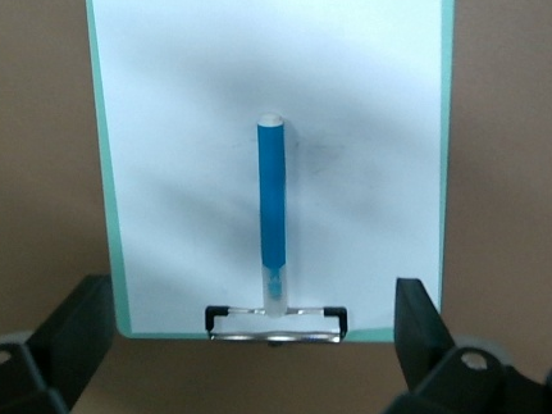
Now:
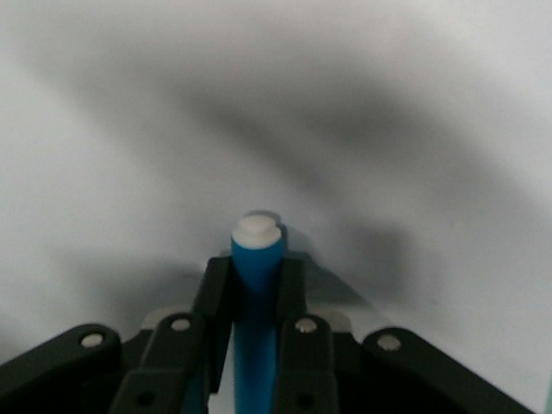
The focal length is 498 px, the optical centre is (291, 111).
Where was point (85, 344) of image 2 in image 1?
on the gripper
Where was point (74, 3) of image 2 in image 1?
[153, 5]
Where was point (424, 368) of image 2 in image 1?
on the gripper
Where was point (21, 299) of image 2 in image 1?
[145, 175]
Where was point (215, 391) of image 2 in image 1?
on the gripper
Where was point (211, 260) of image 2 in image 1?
on the gripper
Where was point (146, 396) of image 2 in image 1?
on the gripper
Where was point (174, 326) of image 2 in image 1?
on the gripper
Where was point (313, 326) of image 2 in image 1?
on the gripper
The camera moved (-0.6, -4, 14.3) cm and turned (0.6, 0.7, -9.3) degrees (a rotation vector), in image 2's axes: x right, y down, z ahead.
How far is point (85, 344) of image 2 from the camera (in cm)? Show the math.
In image 1: it moves with the camera, so can't triangulate
Depth by eye ≈ 10.8 cm
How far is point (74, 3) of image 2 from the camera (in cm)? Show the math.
In image 1: (153, 5)
Lens distortion: small
Corrected for the turn = (153, 5) rotated by (-0.6, -0.7, 9.3) degrees = (165, -11)
Parallax in x = 165 − 74 = 91 px
Pixels from centre = 165 − 291 = -126 px
Depth = (focal length × move right − pixels from centre × move ahead) ÷ parallax = (498 × (-0.6) − (-126) × 14.3) ÷ 91 = (-298.8 − (-1801.8)) ÷ 91 = 1503 ÷ 91 = 16.5 cm
